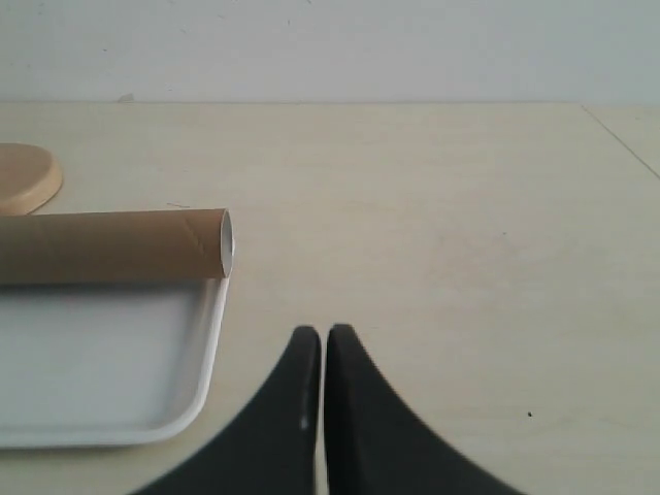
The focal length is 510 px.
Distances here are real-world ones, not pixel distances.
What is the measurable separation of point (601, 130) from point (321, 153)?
34.3 centimetres

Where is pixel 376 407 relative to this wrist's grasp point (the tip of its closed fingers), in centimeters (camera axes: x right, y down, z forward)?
(0.8, -0.3, -3.9)

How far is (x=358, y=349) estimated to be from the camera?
0.101 metres

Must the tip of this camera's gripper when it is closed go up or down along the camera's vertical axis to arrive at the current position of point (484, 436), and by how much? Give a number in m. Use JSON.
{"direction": "down", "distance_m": 0.087}

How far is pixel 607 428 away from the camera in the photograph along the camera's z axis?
29.6cm

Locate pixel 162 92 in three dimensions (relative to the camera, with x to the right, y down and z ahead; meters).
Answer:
(-0.210, -0.170, 0.645)

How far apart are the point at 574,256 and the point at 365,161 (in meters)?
0.226

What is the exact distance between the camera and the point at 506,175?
526 millimetres

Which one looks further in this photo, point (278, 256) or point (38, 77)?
point (38, 77)

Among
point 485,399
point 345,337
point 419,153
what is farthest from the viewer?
point 419,153

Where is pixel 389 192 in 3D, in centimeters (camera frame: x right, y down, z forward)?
(6.0, -3.4, 49.7)

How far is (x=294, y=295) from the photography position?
38.0cm

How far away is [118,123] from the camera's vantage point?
0.607 meters

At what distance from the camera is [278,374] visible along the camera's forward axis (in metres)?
0.092

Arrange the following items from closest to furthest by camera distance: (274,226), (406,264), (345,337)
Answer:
1. (345,337)
2. (406,264)
3. (274,226)

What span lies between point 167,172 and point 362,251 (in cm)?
22.8

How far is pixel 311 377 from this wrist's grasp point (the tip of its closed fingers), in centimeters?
2.9

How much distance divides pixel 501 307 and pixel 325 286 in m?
0.131

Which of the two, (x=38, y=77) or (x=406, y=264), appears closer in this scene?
(x=406, y=264)

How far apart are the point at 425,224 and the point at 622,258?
6.33 inches

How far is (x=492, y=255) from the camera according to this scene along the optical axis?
0.421 m

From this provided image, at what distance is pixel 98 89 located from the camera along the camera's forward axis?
25.24 inches

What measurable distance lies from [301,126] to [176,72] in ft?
0.558

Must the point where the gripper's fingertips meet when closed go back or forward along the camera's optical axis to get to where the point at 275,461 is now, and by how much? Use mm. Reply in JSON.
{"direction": "back", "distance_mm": 55}

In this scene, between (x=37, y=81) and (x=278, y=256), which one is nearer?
(x=278, y=256)

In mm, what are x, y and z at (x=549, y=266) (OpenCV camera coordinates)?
(178, 32, 412)

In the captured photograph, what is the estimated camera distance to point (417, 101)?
0.666 m
